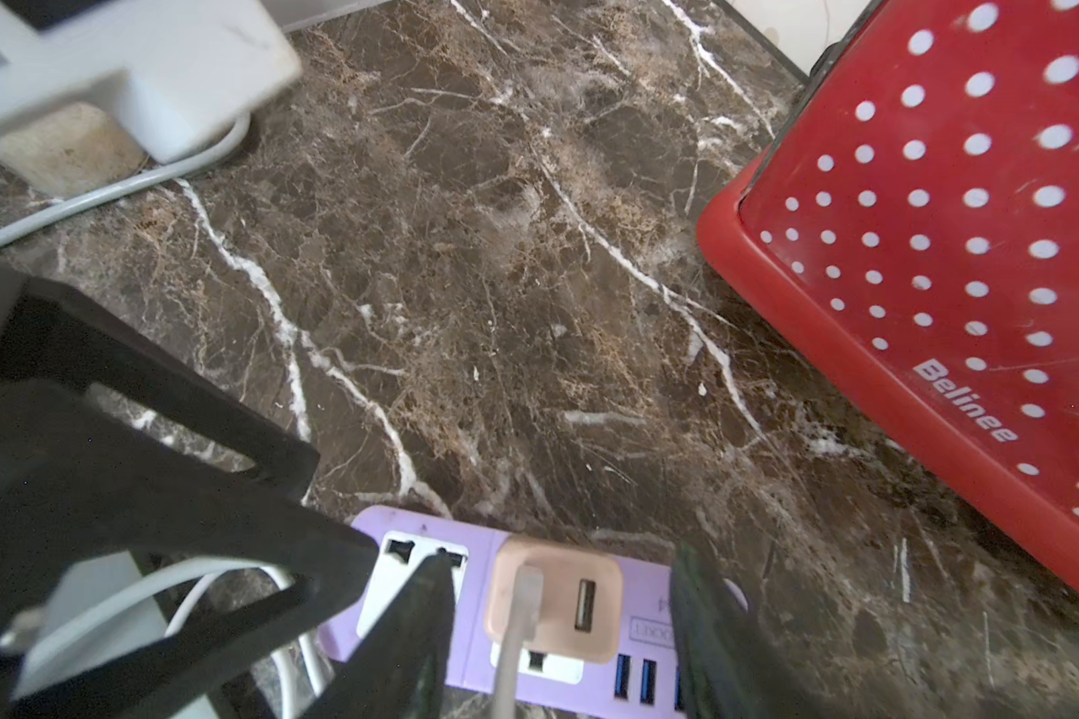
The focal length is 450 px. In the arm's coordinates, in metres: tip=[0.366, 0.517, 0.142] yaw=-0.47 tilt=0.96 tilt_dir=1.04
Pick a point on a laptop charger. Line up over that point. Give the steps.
Laptop charger: at (555, 601)
Going straight down, the gripper lands at: (550, 574)
Offset right in the image ~ 0.002 m
Offset up in the image ~ -0.006 m
Image right, in the arm's axes = (cos(yaw), sin(yaw)) = (cos(-0.47), sin(-0.47)) = (0.892, -0.453)
Image up, in the arm's axes = (-sin(yaw), cos(yaw)) = (0.453, 0.892)
Move = offset right * image right + offset up * image up = 0.002 * (0.892, -0.453) + (-0.006) * (0.453, 0.892) = (-0.001, -0.006) m
Goal = tip + move = (0.366, 0.517) + (-0.001, -0.006) = (0.365, 0.511) m
Distance to move = sqrt((-0.001)**2 + (-0.006)**2) = 0.006 m
Already lined up (within 0.02 m)? 0.006 < 0.02, so yes
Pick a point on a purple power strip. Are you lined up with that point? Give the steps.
Purple power strip: at (477, 545)
Going straight down, the gripper lands at: (550, 574)
Offset right in the image ~ -0.026 m
Offset up in the image ~ 0.009 m
Image right, in the arm's axes = (cos(yaw), sin(yaw)) = (cos(-0.47), sin(-0.47)) = (0.892, -0.453)
Image up, in the arm's axes = (-sin(yaw), cos(yaw)) = (0.453, 0.892)
Move = offset right * image right + offset up * image up = -0.026 * (0.892, -0.453) + 0.009 * (0.453, 0.892) = (-0.019, 0.020) m
Goal = tip + move = (0.366, 0.517) + (-0.019, 0.020) = (0.347, 0.537) m
Distance to move = sqrt((-0.019)**2 + 0.020**2) = 0.028 m
Lined up (within 0.02 m)? 0.028 >= 0.02, so no
